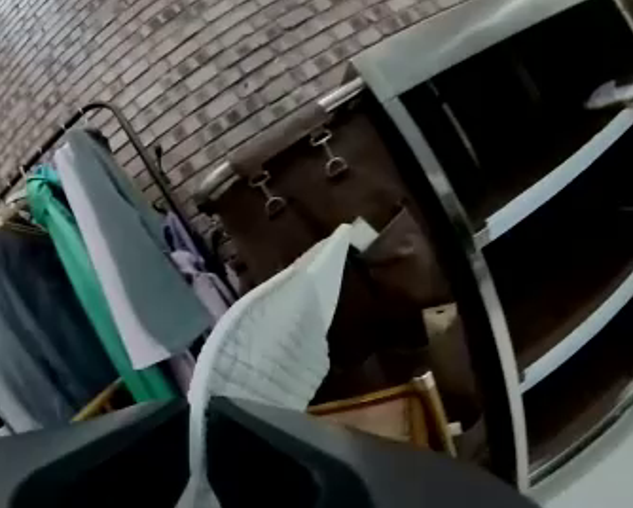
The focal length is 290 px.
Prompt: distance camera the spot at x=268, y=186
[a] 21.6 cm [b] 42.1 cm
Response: b

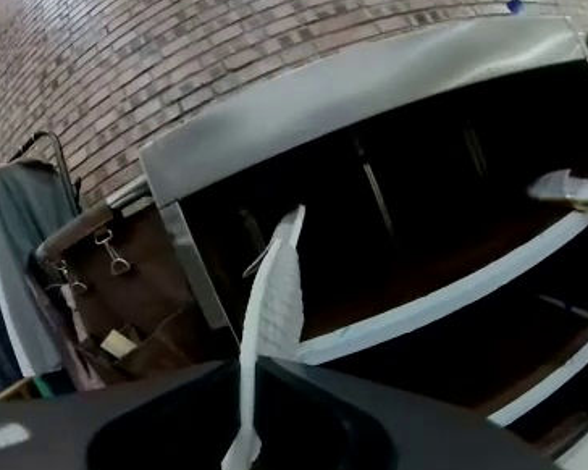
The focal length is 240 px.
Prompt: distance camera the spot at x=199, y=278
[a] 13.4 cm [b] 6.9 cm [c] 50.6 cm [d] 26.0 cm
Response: d

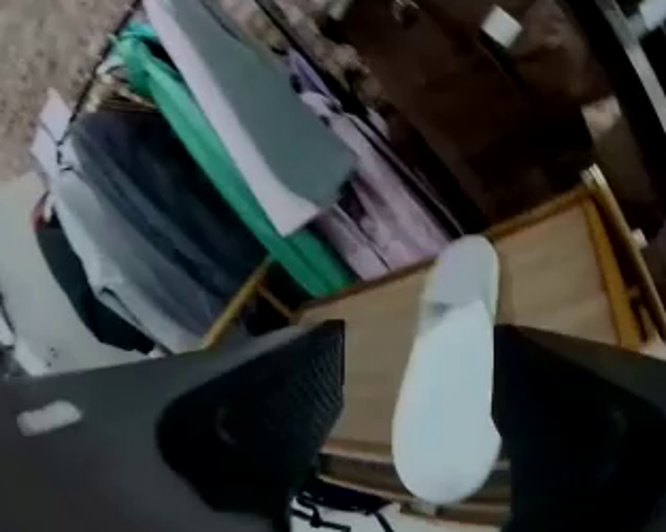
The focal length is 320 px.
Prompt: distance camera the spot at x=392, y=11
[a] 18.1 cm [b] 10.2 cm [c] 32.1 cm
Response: c

